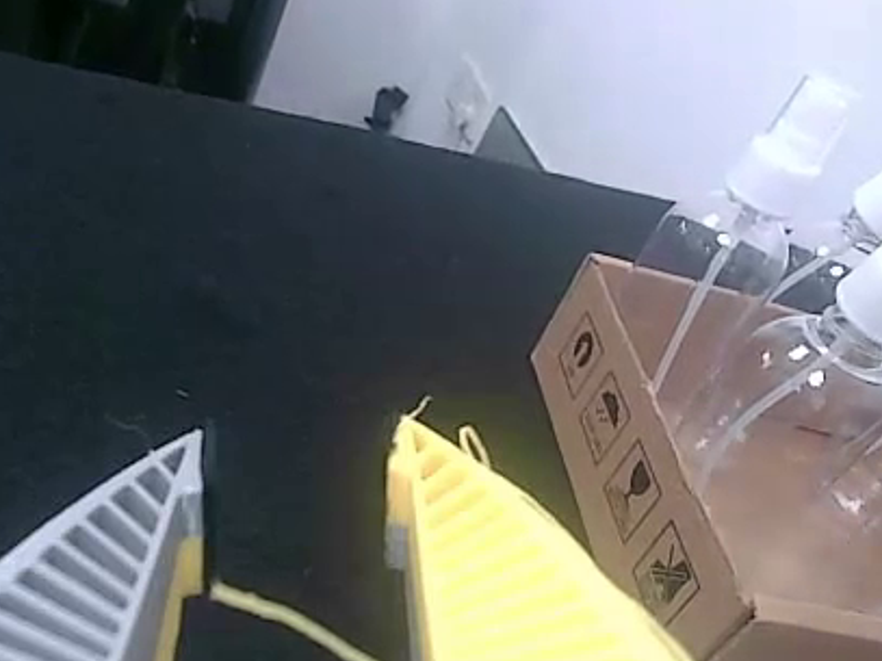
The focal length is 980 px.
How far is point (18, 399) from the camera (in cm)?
27.8
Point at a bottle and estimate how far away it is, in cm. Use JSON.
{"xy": [724, 248], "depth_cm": 30.7}
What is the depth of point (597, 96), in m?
1.294
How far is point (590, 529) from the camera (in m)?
0.320
